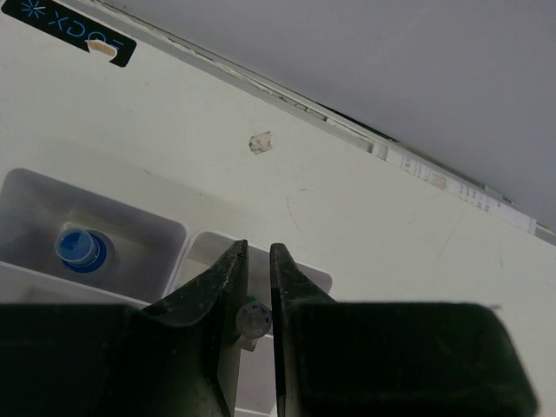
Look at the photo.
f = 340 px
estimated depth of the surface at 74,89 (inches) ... 12.3
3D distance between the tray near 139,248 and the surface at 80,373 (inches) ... 11.3
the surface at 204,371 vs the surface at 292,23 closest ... surface at 204,371
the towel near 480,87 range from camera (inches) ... not in this picture
